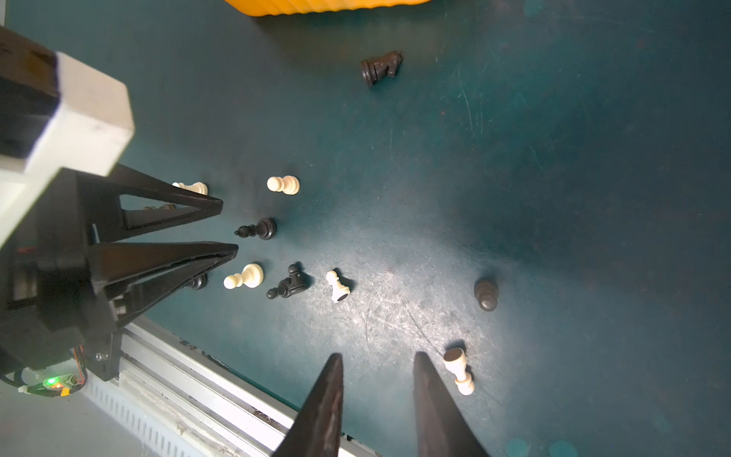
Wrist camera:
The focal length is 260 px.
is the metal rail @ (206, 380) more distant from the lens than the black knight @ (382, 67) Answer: yep
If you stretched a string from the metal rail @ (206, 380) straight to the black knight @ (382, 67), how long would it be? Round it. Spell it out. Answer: thirty-four centimetres
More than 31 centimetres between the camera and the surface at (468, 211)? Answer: nope
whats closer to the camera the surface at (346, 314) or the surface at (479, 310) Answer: the surface at (479, 310)
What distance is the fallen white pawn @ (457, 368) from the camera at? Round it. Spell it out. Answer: eighteen centimetres
